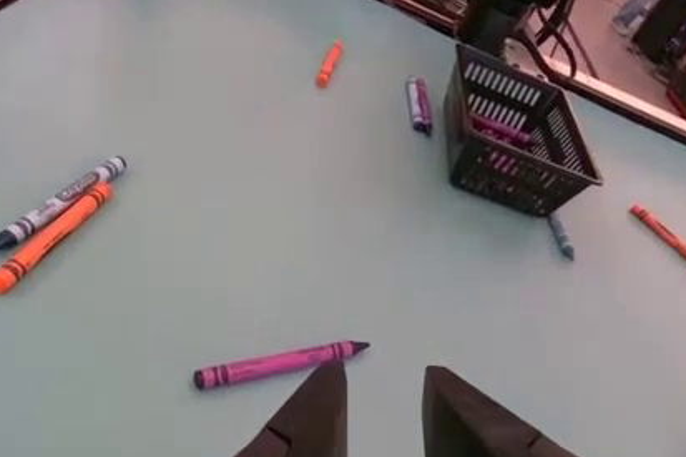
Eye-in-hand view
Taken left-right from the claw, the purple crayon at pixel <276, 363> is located 1.7 in left.
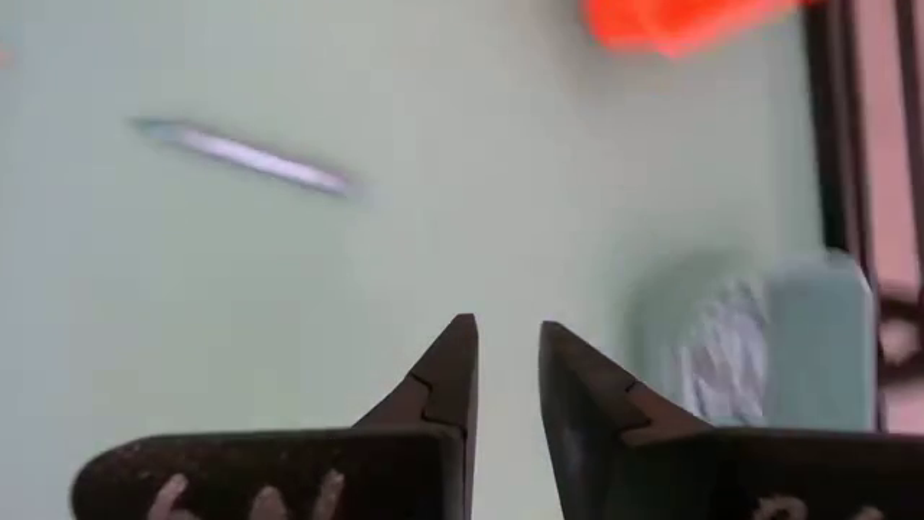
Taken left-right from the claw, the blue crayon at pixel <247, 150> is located 4.1 in left.
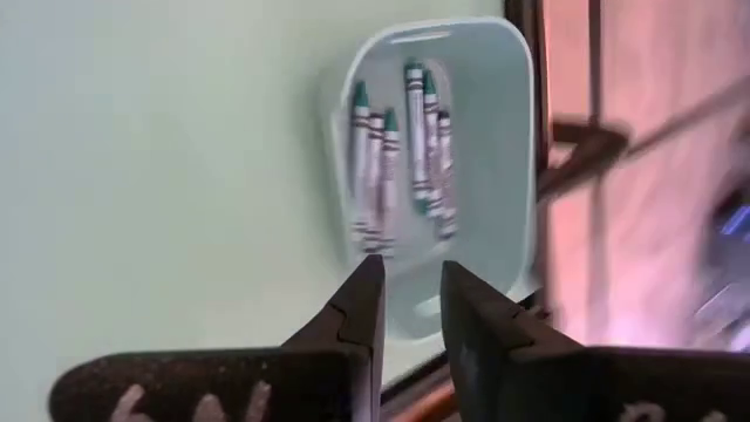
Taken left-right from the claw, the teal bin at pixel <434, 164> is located 0.9 in right.
